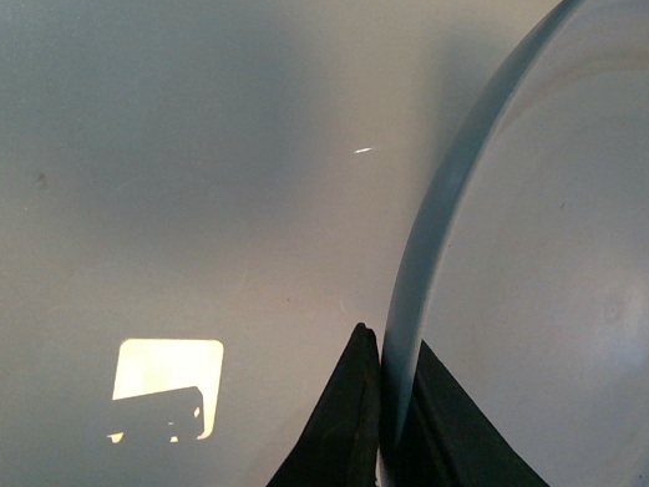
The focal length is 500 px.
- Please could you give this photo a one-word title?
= Grasp
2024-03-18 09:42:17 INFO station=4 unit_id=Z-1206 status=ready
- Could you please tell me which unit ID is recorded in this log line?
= Z-1206
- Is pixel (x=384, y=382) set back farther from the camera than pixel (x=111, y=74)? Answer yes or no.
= no
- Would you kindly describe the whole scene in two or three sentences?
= A pale, round object with a raised rim fills the right side of the view, and the dark tips of a gripper are at its edge. Below it is a smooth, greyish surface with soft shadows and a few small marks. A bright, pale yellow patch with an irregular lower edge stands out at the lower left.
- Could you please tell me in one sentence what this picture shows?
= A dark two-fingered gripper is holding the rim of a pale, round, dish-like object above a smooth greyish surface.
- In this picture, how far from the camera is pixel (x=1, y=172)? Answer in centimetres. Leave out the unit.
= 28.7
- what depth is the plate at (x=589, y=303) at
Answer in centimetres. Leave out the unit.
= 14.4
